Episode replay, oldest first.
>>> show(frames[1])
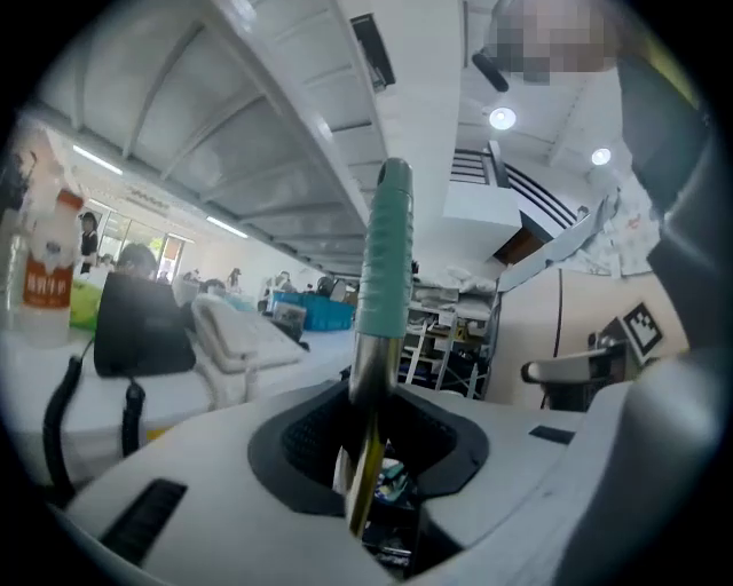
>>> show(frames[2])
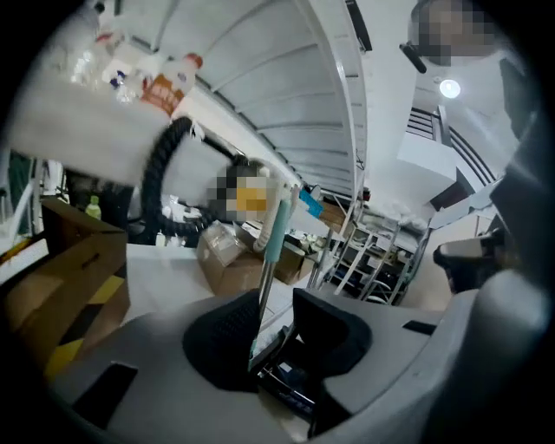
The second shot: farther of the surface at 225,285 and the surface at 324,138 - The surface at 324,138.
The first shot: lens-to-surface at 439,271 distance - 9.0 feet.
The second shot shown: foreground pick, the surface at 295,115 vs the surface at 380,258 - The surface at 295,115.
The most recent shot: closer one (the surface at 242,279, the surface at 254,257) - The surface at 242,279.
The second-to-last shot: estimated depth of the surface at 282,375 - 0.8 feet.
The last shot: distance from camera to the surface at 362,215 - 8.3 feet.
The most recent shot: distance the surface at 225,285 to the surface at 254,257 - 0.6 feet.
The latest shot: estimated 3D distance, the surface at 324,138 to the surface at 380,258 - 8.6 feet.
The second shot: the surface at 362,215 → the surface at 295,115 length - 8.9 feet.
